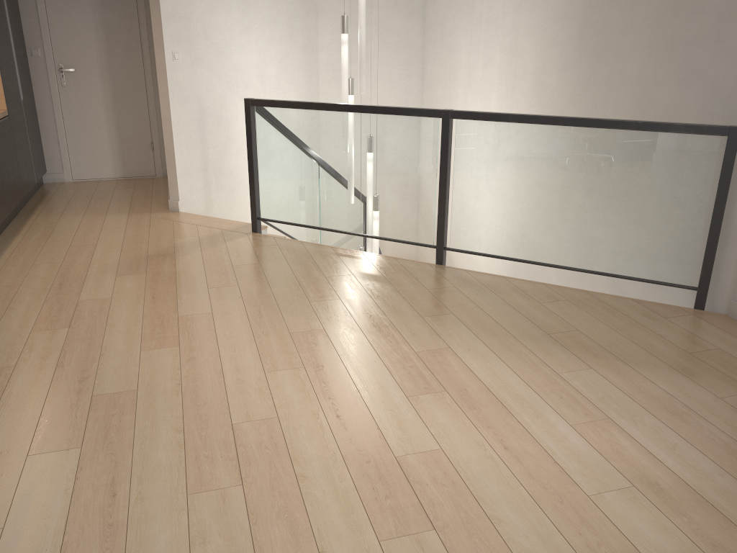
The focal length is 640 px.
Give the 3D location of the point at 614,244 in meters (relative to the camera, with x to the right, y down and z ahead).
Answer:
(1.42, -0.19, 3.70)

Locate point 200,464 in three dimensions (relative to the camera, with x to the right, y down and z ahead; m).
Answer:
(-0.59, 0.66, 2.24)

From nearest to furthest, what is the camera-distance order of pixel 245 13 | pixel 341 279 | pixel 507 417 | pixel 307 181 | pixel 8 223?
pixel 507 417
pixel 341 279
pixel 307 181
pixel 8 223
pixel 245 13

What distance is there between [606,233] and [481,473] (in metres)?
2.02

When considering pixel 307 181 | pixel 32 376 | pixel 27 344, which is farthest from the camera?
pixel 307 181

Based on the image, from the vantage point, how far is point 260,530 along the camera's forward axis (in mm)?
1940

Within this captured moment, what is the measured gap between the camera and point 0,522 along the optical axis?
1966 mm

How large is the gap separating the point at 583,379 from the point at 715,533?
37.0 inches

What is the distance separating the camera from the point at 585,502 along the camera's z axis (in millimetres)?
2068

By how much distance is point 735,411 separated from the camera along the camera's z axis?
102 inches

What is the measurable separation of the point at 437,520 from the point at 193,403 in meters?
1.15

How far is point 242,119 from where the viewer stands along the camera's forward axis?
6019mm

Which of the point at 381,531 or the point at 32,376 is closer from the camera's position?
the point at 381,531

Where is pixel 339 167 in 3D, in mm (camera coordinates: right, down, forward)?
(-202, -755, 4419)

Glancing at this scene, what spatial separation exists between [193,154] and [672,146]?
3.81m

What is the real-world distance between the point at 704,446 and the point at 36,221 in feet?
16.3

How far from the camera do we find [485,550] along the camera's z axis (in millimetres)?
1869

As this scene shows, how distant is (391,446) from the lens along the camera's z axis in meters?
2.34

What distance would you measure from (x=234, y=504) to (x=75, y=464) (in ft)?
2.07

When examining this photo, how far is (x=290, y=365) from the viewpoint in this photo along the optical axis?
2.93 metres

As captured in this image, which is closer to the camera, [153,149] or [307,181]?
[307,181]

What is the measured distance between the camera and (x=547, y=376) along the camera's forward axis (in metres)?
2.84
